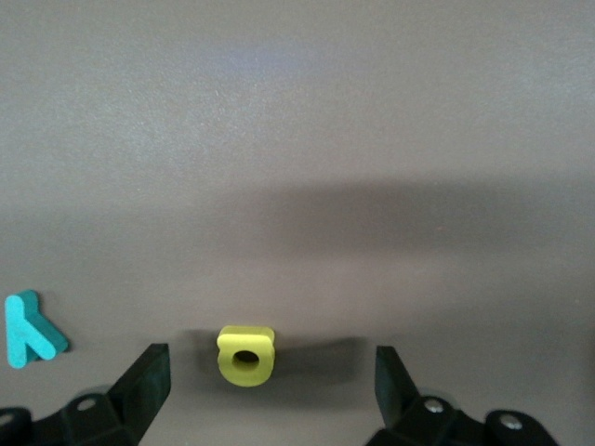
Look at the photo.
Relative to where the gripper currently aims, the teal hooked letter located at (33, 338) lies 0.107 m to the left and 0.009 m up.
